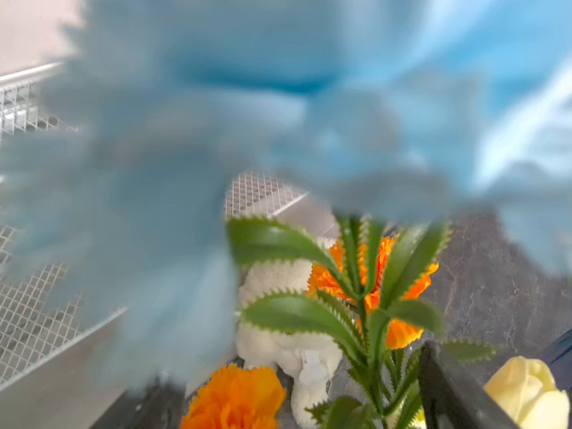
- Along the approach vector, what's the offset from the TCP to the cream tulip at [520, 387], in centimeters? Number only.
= 3.5
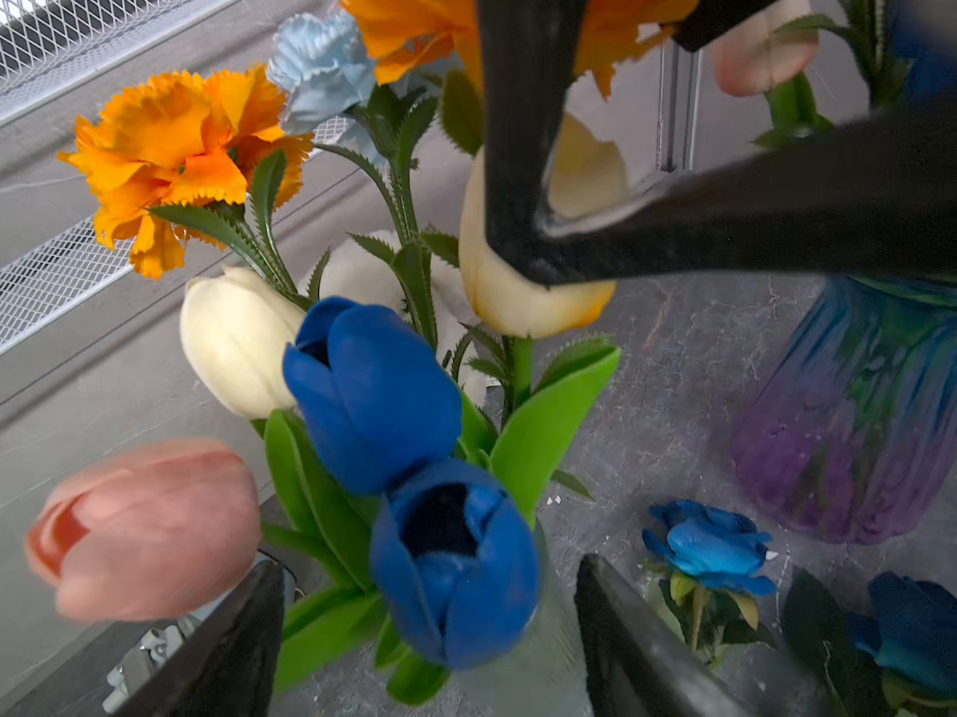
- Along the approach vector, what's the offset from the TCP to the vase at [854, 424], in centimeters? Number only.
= 12.7
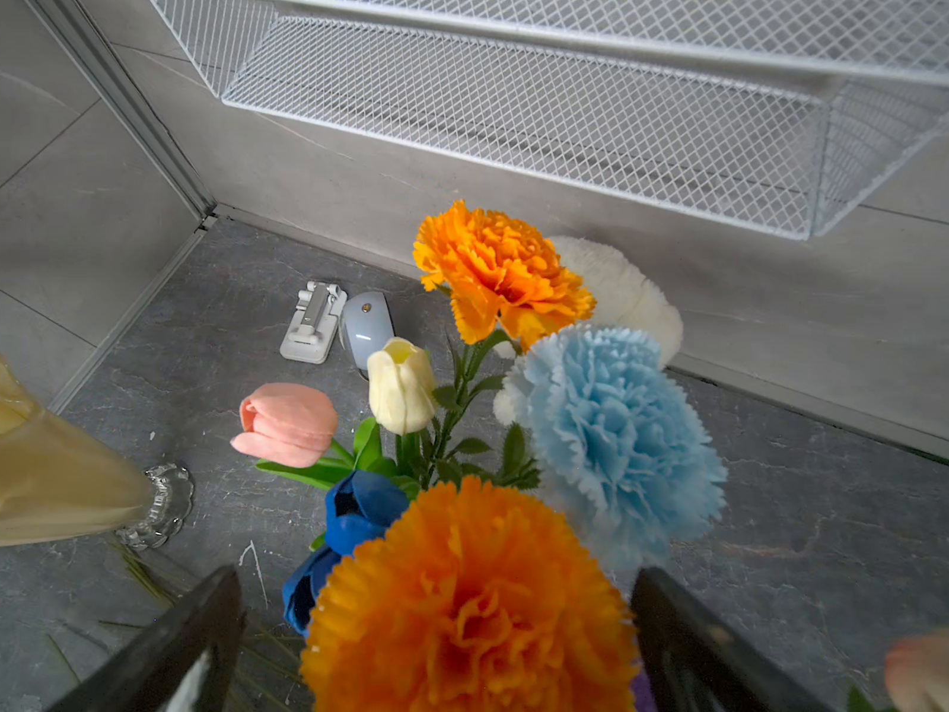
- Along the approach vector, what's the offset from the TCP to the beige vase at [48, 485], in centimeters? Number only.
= 17.1
